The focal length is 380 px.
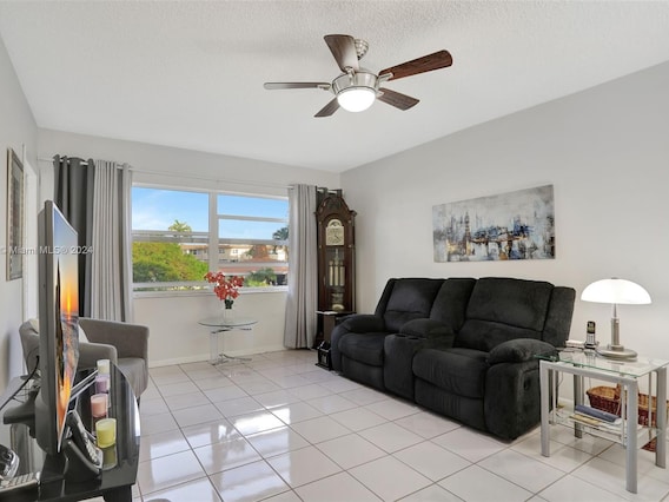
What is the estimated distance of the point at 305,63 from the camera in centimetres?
258

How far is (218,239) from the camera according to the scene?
481cm

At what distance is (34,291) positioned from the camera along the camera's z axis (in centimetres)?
337

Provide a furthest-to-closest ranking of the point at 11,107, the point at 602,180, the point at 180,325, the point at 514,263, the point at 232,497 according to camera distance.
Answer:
the point at 180,325 → the point at 514,263 → the point at 602,180 → the point at 11,107 → the point at 232,497

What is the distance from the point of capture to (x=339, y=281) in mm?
5269

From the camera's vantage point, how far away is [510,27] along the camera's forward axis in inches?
89.3

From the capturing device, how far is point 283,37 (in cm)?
228

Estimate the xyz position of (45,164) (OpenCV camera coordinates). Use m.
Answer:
(-2.88, -0.86, 3.68)

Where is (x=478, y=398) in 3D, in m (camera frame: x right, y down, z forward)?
(1.01, 1.04, 2.72)

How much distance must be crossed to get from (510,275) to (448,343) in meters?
0.95

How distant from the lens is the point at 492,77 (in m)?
2.87

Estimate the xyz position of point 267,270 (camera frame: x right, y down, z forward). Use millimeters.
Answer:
(-927, 270, 5240)

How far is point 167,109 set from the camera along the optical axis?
3.30 m

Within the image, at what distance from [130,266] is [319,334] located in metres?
2.42

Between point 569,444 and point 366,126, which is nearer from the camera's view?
point 569,444

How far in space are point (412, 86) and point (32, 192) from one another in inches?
140

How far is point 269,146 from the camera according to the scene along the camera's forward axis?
14.6 ft

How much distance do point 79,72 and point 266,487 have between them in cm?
299

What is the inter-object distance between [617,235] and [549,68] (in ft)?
4.37

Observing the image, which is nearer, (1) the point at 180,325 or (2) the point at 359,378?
(2) the point at 359,378

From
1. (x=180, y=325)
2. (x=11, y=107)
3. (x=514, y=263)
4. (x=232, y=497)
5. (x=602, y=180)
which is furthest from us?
(x=180, y=325)

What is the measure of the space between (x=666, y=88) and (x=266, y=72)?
2.79 meters
